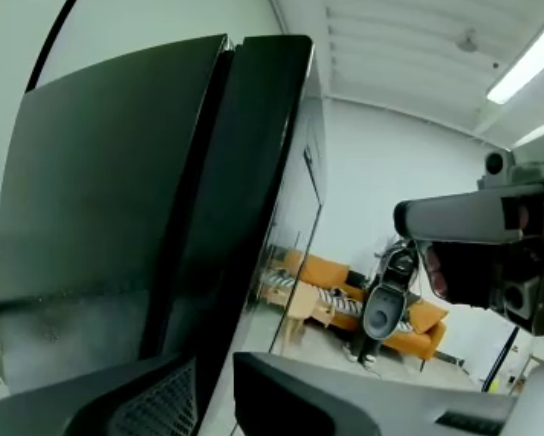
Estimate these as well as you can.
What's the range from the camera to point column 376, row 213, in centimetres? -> It's about 271.1 cm away.
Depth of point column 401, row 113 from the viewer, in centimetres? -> I'd estimate 271.2 cm.
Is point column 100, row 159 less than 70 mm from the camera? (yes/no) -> No
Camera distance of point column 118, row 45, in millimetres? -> About 591 mm.
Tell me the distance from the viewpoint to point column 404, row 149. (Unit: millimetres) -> It's about 2683 mm away.
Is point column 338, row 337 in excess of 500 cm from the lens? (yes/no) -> No
